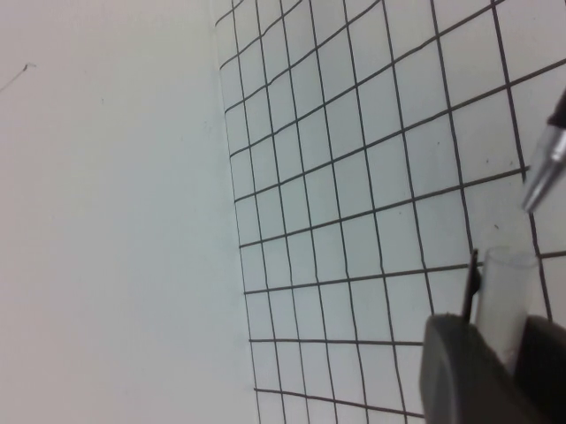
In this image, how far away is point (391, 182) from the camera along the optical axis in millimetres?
430

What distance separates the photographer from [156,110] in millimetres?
582

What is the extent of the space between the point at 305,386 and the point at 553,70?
13.86 inches

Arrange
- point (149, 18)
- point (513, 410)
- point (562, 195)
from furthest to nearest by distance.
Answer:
1. point (149, 18)
2. point (562, 195)
3. point (513, 410)

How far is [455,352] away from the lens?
0.093 meters

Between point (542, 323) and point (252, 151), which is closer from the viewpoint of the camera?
point (542, 323)

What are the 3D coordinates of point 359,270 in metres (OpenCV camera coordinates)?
(0.069, 0.045, 0.463)

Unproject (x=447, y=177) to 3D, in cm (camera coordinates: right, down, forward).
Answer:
(12.0, -2.9, 38.2)

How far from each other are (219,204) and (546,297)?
0.371 metres

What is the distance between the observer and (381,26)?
1.443 feet

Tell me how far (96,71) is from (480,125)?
37.9 cm

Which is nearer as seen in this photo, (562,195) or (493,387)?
(493,387)

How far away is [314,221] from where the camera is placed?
0.517 m

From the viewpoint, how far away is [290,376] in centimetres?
54.4

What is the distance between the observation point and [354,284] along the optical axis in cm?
46.7

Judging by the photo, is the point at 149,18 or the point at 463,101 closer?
the point at 463,101

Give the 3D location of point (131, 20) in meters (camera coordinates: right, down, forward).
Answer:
(-0.161, -0.216, 0.584)

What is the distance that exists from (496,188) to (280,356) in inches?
11.84

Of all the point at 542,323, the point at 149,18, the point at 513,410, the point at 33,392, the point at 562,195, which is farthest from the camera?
the point at 149,18

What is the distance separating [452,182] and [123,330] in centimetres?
32.2

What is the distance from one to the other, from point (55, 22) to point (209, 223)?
0.820ft

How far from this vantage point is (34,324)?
45.1cm

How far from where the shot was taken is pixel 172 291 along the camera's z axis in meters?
0.545
